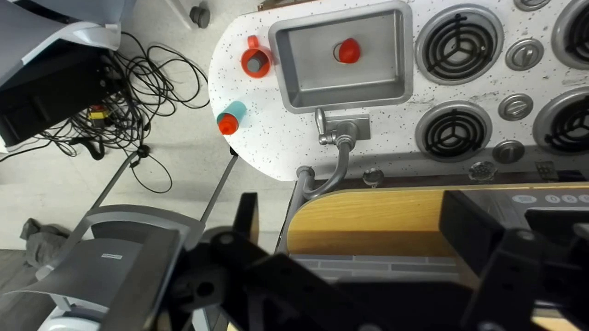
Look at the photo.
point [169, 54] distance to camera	1.313 m
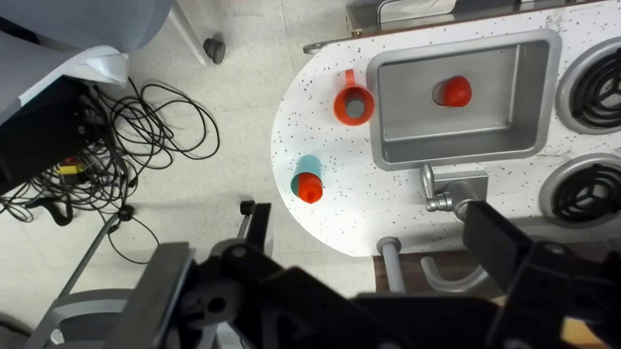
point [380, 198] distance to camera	0.595 m
